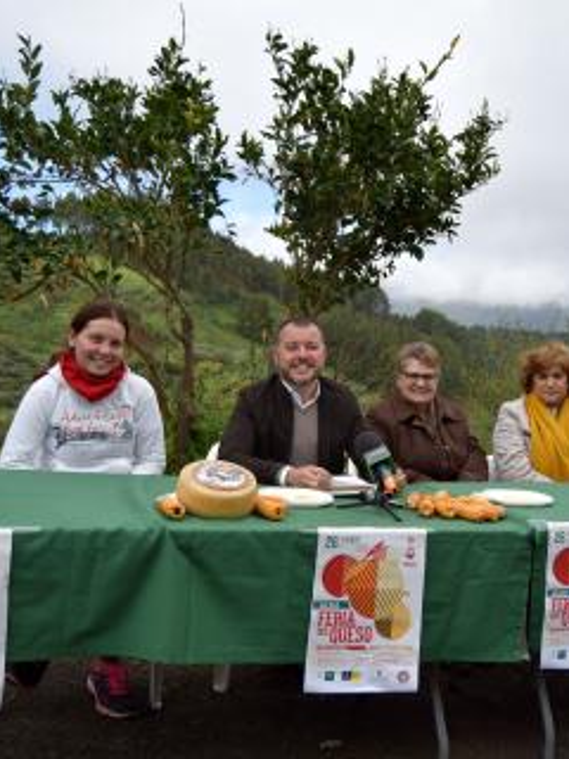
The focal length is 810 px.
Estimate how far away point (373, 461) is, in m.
2.740
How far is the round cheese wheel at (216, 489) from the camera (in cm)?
234.0
